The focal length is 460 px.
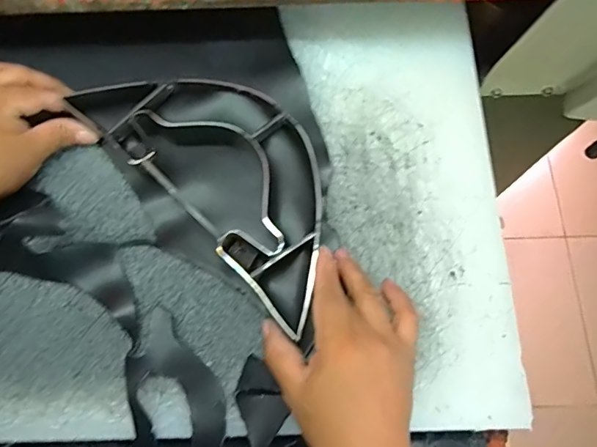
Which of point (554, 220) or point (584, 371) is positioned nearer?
point (584, 371)

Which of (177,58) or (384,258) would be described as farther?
(177,58)

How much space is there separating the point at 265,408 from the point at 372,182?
197mm

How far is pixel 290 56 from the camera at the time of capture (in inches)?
16.54

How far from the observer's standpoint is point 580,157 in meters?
1.710

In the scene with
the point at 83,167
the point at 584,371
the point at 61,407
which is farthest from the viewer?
the point at 584,371

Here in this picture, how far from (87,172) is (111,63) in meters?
0.104

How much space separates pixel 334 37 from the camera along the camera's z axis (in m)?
0.433

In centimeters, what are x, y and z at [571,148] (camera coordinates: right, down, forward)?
(103.5, -28.5, 173.3)

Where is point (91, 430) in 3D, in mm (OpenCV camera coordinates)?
(-148, 148, 326)

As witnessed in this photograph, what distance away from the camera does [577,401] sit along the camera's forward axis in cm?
134.8

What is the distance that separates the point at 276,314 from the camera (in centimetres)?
32.2

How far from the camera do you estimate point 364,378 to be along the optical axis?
0.902 feet

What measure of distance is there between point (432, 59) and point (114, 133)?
0.939ft

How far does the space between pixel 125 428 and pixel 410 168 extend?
29.8 centimetres

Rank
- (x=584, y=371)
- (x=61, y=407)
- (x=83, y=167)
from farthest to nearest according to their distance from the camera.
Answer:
(x=584, y=371), (x=83, y=167), (x=61, y=407)

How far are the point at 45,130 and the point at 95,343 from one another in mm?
173

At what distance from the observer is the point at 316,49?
426 millimetres

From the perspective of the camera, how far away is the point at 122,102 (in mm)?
384

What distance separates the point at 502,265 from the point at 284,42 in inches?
10.76

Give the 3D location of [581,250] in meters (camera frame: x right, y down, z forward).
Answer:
(0.888, 0.084, 1.433)

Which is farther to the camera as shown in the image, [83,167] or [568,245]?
[568,245]

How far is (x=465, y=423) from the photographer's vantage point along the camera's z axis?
32.9 cm
